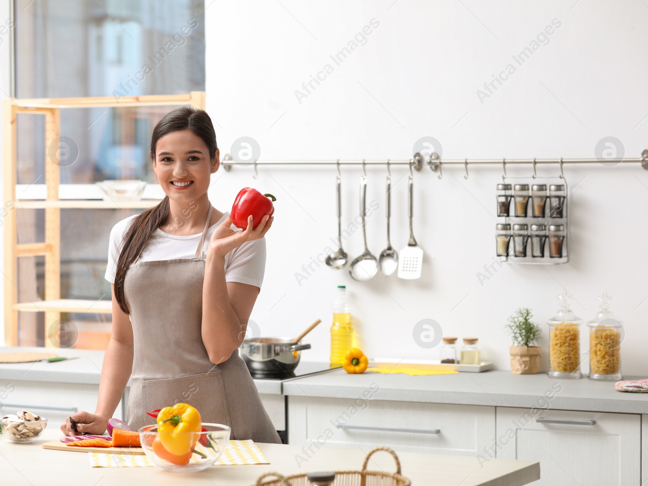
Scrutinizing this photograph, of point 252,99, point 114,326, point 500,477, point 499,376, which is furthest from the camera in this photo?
point 252,99

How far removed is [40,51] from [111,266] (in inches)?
126

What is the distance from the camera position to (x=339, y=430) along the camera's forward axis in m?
4.44

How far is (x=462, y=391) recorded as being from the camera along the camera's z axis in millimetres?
4184

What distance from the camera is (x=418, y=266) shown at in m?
5.15

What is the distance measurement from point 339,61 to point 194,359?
2499mm

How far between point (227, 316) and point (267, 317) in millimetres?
2579

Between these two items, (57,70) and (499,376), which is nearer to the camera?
(499,376)

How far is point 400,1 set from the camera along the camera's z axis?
17.3 feet

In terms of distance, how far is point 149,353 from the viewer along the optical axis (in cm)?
313

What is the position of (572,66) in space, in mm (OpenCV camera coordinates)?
(784, -558, 4908)

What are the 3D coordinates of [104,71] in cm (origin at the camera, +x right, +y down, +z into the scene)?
(-87, -68, 619)

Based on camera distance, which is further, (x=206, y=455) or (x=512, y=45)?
(x=512, y=45)

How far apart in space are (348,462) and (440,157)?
2.71 metres

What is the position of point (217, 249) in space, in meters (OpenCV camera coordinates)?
(-0.20, 0.01, 2.88)

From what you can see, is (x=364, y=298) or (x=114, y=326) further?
(x=364, y=298)

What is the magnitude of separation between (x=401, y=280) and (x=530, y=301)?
50 cm

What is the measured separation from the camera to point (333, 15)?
17.8ft

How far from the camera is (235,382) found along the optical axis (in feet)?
10.3

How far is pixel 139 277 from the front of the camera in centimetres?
317

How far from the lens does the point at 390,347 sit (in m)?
5.27

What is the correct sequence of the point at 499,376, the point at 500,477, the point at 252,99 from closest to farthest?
1. the point at 500,477
2. the point at 499,376
3. the point at 252,99

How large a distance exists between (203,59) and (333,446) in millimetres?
1953
